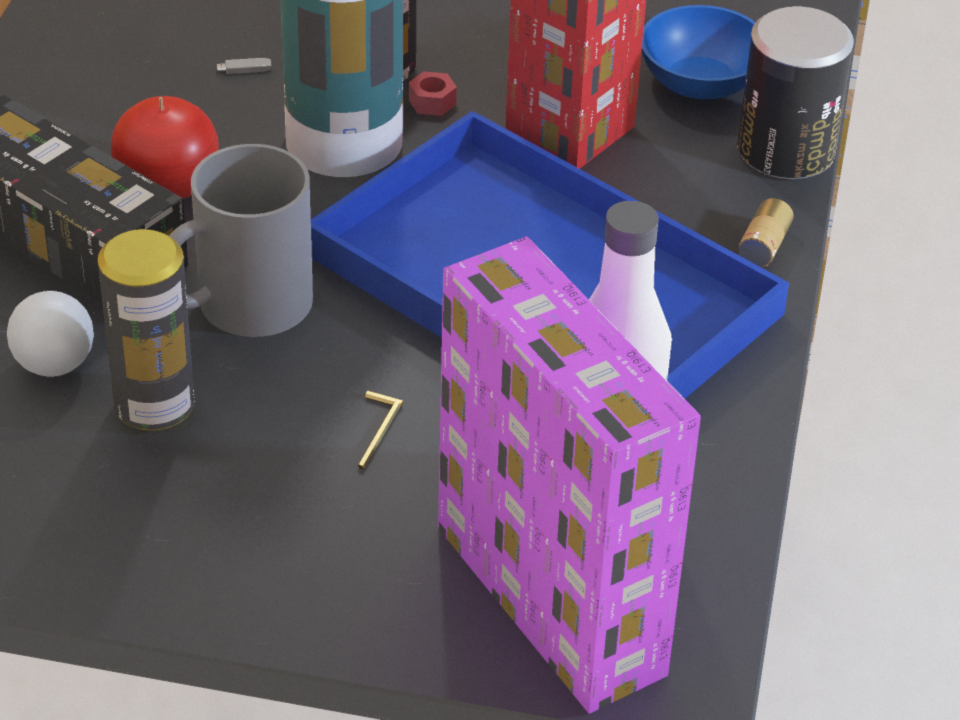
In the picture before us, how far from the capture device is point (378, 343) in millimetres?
1605

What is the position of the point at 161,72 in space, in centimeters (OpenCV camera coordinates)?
(-24.9, -22.4, 182.8)

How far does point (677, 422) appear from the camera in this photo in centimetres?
124.4

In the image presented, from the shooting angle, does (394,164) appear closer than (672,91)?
Yes

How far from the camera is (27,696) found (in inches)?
100.46

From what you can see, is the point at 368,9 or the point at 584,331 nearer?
the point at 584,331

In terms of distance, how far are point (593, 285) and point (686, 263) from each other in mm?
72

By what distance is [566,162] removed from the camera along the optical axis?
5.611 feet

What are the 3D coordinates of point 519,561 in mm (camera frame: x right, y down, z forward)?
(23, 119, 1384)

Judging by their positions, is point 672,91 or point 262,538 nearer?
point 262,538

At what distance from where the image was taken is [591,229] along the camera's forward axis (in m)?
1.696

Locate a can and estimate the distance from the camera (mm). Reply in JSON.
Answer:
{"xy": [147, 329], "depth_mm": 1472}

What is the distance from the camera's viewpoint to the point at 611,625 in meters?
1.328

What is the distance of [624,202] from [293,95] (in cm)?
42.6

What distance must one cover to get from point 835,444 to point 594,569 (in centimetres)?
161.8

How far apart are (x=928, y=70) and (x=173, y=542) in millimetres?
2227

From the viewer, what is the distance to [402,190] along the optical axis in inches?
67.73

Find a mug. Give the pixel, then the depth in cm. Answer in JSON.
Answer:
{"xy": [254, 249], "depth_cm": 155.4}

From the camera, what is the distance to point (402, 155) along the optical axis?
175.9 centimetres
